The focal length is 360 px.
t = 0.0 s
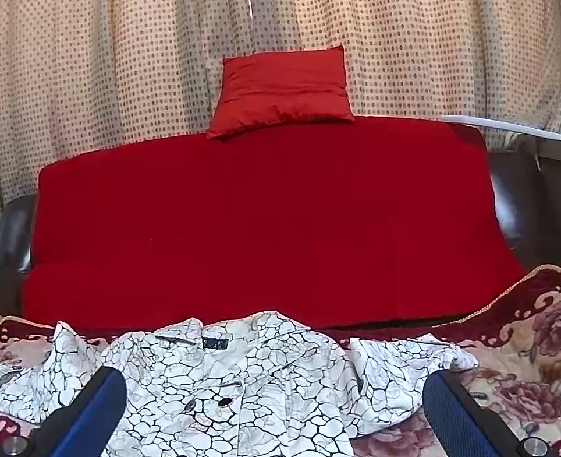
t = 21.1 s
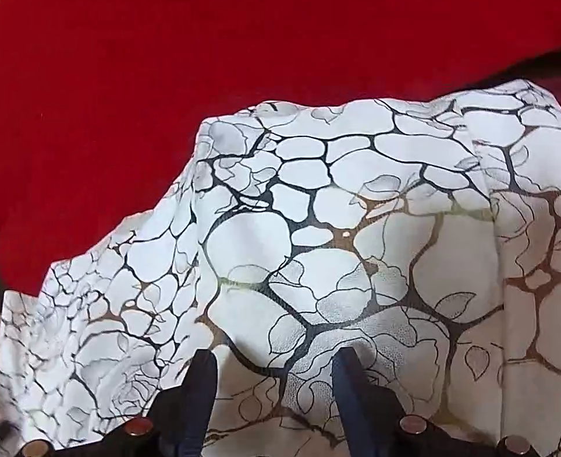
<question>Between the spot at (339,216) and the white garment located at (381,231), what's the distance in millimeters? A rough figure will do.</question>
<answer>Approximately 19 mm</answer>
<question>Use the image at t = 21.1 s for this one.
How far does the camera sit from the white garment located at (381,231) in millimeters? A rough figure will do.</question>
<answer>Approximately 132 mm</answer>
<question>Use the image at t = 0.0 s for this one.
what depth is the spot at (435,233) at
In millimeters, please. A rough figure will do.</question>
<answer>Approximately 798 mm</answer>
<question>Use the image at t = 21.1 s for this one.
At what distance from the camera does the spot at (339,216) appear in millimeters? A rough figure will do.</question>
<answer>Approximately 143 mm</answer>
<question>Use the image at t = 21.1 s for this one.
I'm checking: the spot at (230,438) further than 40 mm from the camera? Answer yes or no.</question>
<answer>Yes</answer>
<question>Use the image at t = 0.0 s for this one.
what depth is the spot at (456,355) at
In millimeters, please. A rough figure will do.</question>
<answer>Approximately 483 mm</answer>
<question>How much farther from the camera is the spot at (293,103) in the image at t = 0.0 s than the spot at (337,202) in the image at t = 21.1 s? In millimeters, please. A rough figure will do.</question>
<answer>784 mm</answer>
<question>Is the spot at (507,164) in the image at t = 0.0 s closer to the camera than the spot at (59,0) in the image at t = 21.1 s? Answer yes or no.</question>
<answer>No</answer>
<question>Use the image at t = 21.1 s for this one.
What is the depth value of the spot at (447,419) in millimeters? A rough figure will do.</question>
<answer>Approximately 89 mm</answer>
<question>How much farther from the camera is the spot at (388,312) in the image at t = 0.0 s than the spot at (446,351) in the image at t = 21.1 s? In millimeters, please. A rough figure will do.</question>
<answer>615 mm</answer>
